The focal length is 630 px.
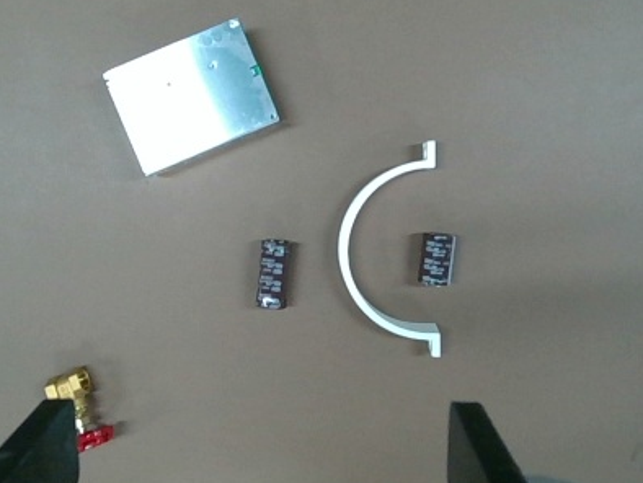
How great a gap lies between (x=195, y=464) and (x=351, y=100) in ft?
1.255

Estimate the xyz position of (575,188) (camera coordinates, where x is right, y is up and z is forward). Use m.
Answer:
(0.242, 0.051, 0.609)

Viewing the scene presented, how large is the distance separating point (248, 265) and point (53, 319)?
0.643ft

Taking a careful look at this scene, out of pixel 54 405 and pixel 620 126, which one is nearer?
pixel 54 405

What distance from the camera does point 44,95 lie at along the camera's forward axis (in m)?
0.582

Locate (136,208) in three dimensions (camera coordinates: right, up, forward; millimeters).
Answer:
(-177, 32, 597)

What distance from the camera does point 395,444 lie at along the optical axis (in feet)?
2.066

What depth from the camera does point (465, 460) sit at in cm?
13.8

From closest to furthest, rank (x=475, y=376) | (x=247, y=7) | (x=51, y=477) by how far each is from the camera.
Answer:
(x=51, y=477), (x=247, y=7), (x=475, y=376)

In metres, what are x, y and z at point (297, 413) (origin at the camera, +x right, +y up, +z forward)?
(-0.023, -0.166, 0.623)

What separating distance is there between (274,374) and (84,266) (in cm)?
21.0

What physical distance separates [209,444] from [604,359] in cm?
39.2

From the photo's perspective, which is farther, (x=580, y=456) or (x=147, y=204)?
(x=580, y=456)

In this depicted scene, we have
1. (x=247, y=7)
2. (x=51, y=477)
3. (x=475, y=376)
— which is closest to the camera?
(x=51, y=477)

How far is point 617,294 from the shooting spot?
622 mm

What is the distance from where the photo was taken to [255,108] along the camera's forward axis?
0.554 meters

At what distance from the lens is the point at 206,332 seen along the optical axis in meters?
0.612

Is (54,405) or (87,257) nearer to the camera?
(54,405)

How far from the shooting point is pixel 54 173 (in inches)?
23.24

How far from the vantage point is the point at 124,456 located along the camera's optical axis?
24.51 inches

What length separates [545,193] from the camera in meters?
0.609

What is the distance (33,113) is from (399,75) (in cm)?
34.8

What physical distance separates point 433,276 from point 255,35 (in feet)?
0.916
